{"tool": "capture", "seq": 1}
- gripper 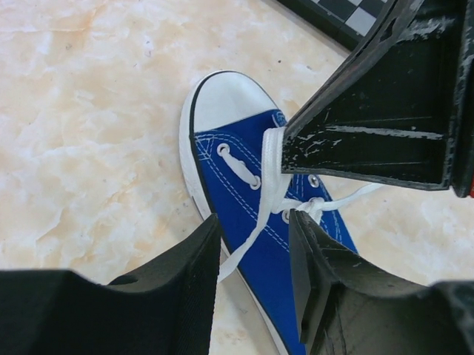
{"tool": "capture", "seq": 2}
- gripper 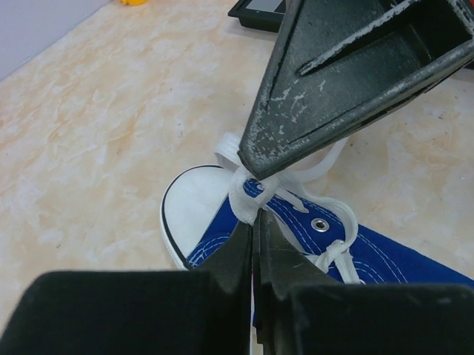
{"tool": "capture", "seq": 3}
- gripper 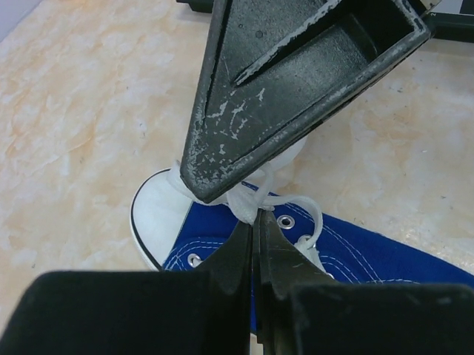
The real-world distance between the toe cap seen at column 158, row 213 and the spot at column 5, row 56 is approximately 37.4 centimeters.
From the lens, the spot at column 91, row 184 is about 30.0 centimeters away.
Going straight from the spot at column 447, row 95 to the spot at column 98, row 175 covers 30.3 centimeters.
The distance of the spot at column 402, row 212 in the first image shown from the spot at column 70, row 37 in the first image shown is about 33.4 centimeters.
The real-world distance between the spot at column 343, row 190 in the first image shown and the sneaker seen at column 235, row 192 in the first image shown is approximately 11.0 centimeters.
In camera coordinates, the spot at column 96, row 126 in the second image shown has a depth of 35.5 centimeters.
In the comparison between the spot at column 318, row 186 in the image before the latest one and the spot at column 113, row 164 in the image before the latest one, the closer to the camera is the spot at column 318, row 186 in the image before the latest one.
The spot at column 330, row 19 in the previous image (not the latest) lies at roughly 10.6 centimeters from the camera.
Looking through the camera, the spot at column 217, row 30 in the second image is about 38.4 centimeters away.
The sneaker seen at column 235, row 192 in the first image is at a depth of 22.1 centimeters.
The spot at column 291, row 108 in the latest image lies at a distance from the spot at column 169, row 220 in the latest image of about 14.0 centimeters.
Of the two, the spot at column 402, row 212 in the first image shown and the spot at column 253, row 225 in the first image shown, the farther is the spot at column 402, row 212 in the first image shown.
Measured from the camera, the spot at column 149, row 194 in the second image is 28.7 centimeters away.
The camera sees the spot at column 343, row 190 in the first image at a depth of 27.7 centimeters.
